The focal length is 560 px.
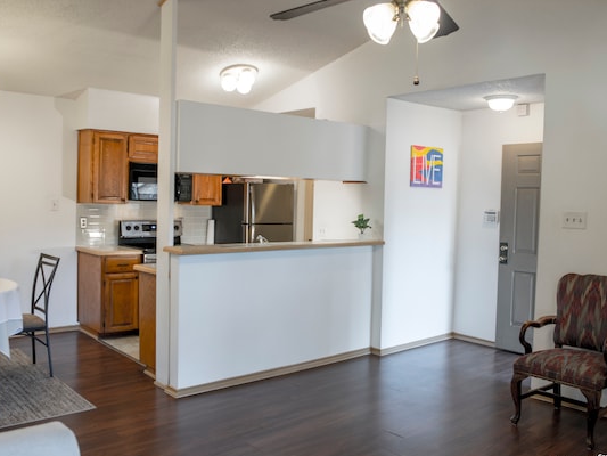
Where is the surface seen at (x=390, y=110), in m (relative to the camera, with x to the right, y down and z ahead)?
(0.80, -1.09, 5.21)

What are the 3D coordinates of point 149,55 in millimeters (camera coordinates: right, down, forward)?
(-1375, -1543, 4946)

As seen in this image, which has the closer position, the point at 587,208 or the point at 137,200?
the point at 587,208

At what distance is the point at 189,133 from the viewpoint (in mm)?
4020

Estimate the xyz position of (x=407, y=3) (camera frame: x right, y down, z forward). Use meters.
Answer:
(0.47, -1.01, 2.53)

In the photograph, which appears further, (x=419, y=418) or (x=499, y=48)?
(x=499, y=48)

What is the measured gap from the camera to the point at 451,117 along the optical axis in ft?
19.0

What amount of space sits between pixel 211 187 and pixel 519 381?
4136 mm

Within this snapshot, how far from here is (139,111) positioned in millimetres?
5926

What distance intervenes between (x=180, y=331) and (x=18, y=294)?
1.18m

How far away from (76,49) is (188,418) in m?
3.18

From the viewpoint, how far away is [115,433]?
3.29m

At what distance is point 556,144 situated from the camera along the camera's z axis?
412 centimetres

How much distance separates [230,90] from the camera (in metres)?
5.45

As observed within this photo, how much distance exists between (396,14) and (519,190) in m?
3.42

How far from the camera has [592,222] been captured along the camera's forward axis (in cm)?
396

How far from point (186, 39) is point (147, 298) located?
222 cm

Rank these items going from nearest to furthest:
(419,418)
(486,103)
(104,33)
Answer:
(419,418), (104,33), (486,103)

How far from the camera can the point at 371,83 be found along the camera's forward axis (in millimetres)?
5298

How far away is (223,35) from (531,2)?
2.44 m

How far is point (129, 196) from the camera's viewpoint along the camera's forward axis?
235 inches

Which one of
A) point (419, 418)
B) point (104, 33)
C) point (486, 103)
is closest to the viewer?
point (419, 418)
